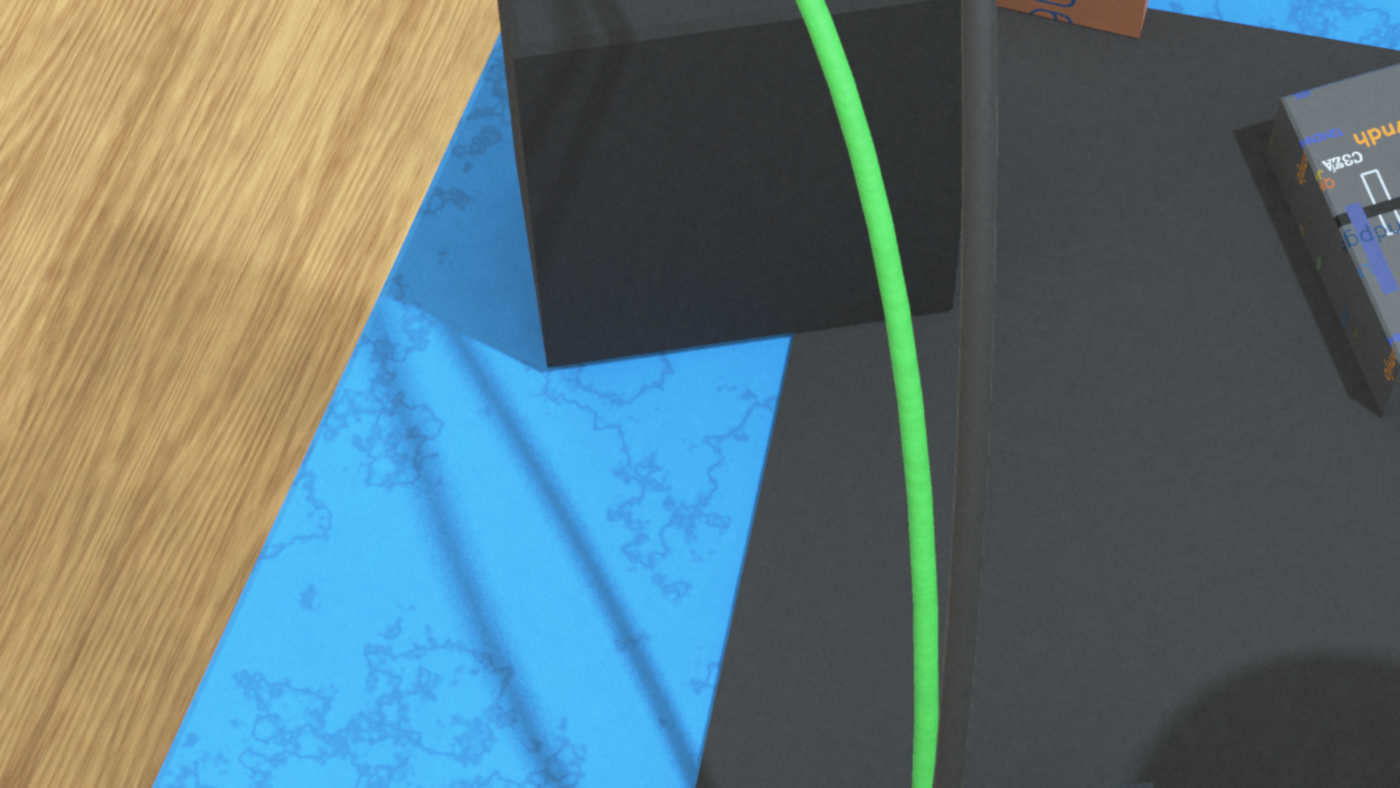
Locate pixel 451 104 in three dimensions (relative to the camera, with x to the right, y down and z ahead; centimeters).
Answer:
(-12.0, -14.0, 184.3)

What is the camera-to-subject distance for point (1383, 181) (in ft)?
2.907

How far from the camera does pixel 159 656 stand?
172.1 centimetres

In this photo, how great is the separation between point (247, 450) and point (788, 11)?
1024 mm

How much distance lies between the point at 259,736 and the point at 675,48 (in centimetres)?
19.7

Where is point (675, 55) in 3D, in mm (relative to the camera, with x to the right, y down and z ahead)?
(-5, -69, 777)

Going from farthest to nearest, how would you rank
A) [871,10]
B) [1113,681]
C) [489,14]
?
1. [489,14]
2. [1113,681]
3. [871,10]

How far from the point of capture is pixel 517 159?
891mm

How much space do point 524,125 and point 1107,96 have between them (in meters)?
0.193

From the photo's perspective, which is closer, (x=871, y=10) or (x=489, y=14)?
(x=871, y=10)

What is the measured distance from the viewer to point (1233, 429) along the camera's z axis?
2.923 feet

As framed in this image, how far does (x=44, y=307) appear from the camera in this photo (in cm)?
179.8

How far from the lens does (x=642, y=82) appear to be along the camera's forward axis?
30.91 inches

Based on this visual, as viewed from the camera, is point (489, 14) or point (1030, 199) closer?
point (1030, 199)

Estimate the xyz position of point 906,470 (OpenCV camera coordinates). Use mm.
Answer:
(39, 14, 716)

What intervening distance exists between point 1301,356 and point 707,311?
14.1 cm

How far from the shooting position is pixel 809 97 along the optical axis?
2.629 ft

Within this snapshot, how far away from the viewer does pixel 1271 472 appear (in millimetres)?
886

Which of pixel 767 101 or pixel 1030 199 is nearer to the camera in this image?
pixel 767 101

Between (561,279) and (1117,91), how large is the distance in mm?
159

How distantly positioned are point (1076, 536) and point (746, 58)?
16.0cm

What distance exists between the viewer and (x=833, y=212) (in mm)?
850

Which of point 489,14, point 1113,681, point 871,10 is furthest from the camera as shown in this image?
point 489,14
